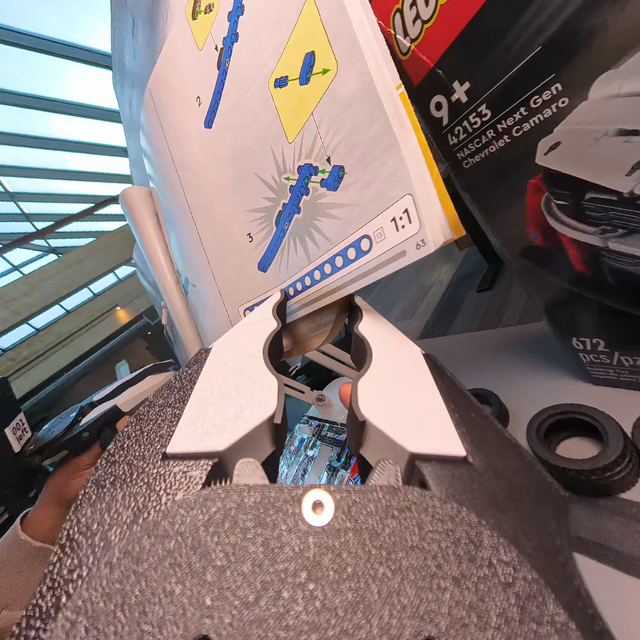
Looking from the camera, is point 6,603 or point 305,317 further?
point 6,603

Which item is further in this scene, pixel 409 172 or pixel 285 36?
pixel 285 36

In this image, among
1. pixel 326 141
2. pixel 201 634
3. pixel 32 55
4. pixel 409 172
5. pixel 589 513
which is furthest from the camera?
pixel 32 55

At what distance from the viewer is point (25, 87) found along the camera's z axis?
3429 millimetres

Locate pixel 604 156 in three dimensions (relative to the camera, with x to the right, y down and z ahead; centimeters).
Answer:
(10.7, -6.2, 10.1)

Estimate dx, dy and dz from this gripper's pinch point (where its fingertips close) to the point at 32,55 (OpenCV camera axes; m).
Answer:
(-3.348, -3.062, 2.974)

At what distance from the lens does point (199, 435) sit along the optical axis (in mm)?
66

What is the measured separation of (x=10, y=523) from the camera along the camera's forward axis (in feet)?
8.16

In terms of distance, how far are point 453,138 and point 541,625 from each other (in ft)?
0.55

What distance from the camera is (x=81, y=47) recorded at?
322.9cm

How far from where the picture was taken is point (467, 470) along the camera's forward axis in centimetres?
5.9

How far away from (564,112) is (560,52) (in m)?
0.02

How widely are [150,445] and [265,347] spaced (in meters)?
0.04

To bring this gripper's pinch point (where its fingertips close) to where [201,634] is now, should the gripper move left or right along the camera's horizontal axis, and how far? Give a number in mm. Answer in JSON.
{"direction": "left", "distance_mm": 16}

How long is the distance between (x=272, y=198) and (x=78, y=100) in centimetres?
579.1

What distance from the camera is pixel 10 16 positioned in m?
2.80

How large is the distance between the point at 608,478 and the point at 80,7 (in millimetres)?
5127

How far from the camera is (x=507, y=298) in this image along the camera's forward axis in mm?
1420

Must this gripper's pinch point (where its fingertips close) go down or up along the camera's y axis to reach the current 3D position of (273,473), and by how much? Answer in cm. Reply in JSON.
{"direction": "down", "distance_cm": 20.7}

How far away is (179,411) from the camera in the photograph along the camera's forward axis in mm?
72

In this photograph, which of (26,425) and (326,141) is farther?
(26,425)

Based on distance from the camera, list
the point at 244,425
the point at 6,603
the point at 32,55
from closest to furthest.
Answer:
1. the point at 244,425
2. the point at 6,603
3. the point at 32,55

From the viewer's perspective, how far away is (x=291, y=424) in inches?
16.94

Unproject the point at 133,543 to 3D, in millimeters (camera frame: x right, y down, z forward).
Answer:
(-31, 37, 45)

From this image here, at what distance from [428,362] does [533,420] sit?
0.13 m

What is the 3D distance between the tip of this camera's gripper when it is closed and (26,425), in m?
0.39

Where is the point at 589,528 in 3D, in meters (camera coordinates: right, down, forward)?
(0.132, 0.102, 0.132)
